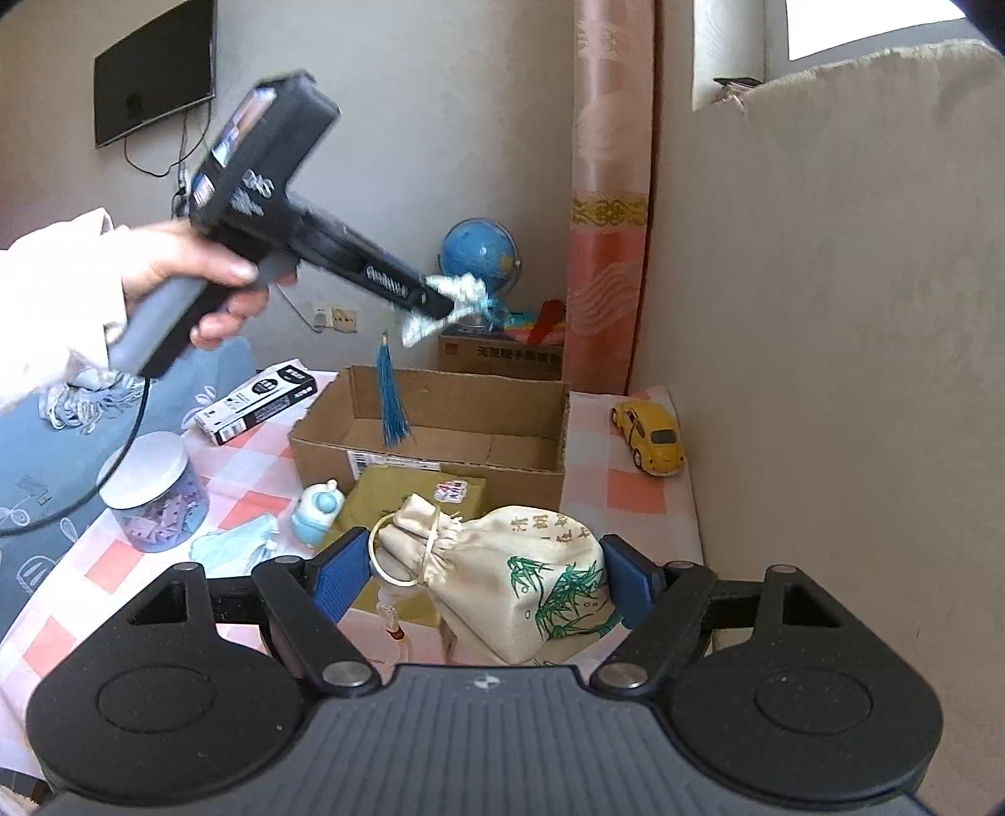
Which way the globe moves to reach the yellow toy car, left or right in the image: right.
the on-screen vertical direction for getting the globe to the yellow toy car is down
The way the cream drawstring pouch must go, vertically in the frame, to land at the yellow toy car is up.
Camera depth of the yellow toy car relative to the cream drawstring pouch: farther.
toward the globe, the camera-relative depth direction for the yellow toy car: farther
